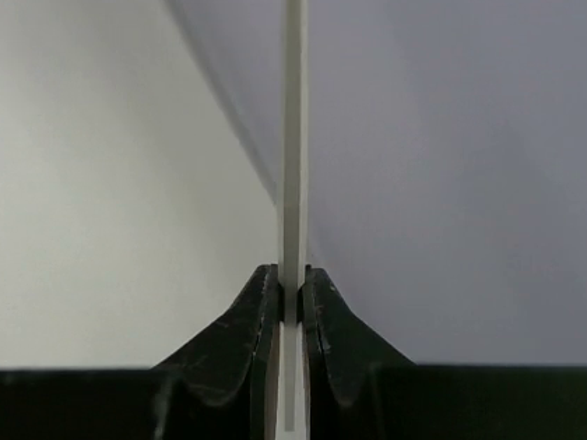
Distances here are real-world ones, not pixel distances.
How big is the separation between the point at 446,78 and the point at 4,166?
39.5 centimetres

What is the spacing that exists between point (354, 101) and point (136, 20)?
249 millimetres

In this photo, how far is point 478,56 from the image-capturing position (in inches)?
19.23

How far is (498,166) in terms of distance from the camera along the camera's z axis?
1.734ft

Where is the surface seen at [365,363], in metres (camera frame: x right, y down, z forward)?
(0.011, 0.021, 0.082)

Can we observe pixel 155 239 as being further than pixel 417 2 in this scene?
Yes

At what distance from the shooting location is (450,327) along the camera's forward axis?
25.73 inches

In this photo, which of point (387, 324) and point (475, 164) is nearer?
point (475, 164)

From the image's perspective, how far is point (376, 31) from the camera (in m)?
0.525

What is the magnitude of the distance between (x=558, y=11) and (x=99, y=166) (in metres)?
0.417

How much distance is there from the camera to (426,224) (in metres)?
0.601

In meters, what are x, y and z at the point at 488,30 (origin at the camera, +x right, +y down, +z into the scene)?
(0.170, -0.165, 0.473)

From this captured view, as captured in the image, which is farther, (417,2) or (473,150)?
(473,150)

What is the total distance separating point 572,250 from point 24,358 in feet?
1.617

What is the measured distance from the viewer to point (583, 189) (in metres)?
0.498

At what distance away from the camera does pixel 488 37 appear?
475 millimetres

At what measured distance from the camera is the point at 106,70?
538mm
